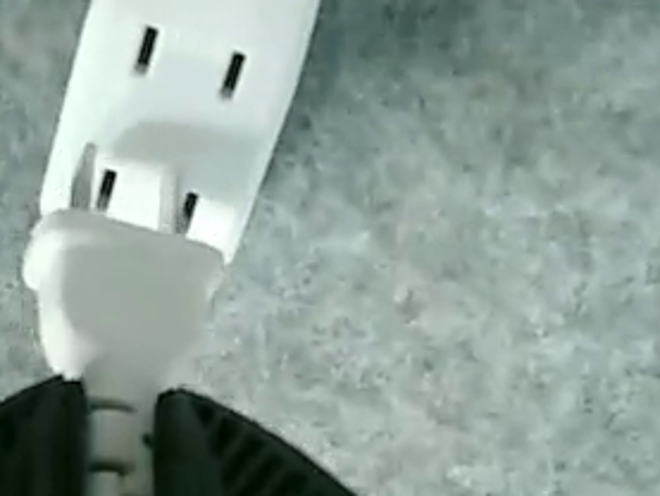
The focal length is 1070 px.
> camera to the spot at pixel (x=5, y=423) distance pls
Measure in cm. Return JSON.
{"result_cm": 10.9}
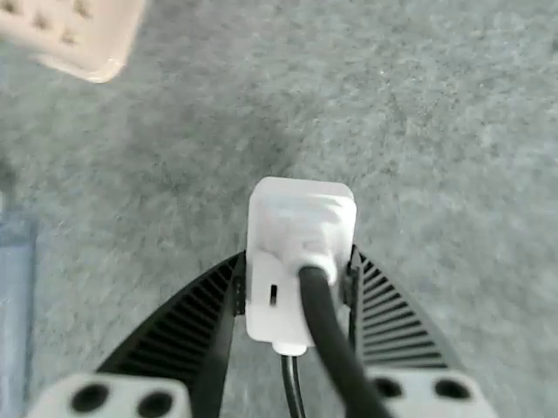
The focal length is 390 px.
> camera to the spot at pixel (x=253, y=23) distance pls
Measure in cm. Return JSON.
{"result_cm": 19.3}
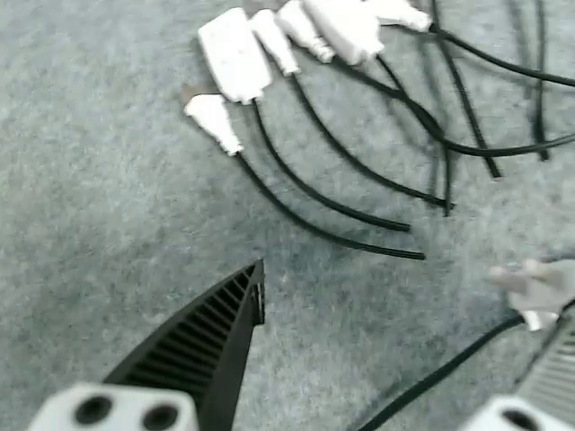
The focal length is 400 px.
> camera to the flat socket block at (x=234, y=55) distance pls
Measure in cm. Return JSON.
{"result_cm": 23.8}
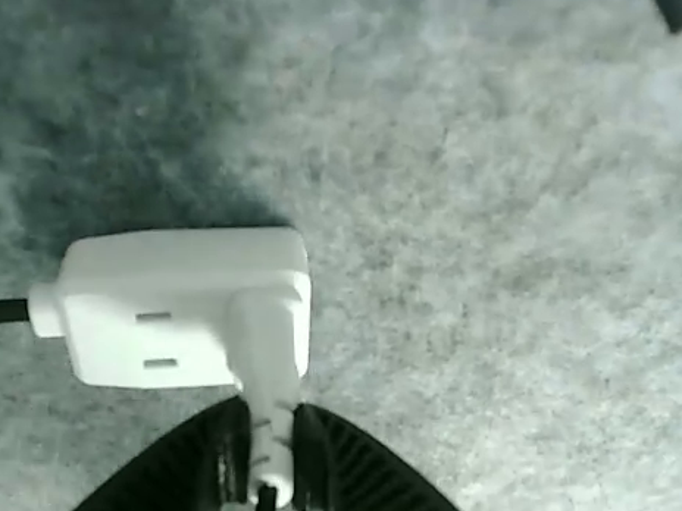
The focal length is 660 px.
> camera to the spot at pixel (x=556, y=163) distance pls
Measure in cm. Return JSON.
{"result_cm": 11.7}
